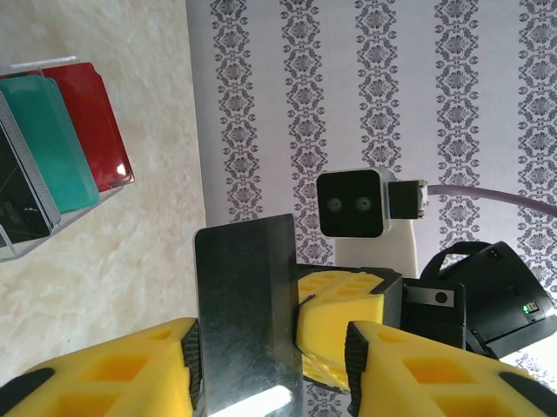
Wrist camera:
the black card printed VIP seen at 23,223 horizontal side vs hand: Left.
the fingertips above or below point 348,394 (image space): Above.
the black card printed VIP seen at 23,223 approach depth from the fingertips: 110 millimetres.
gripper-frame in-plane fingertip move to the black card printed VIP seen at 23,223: 152 millimetres to the left, 24 millimetres down.
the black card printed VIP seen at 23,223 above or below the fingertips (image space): Above.
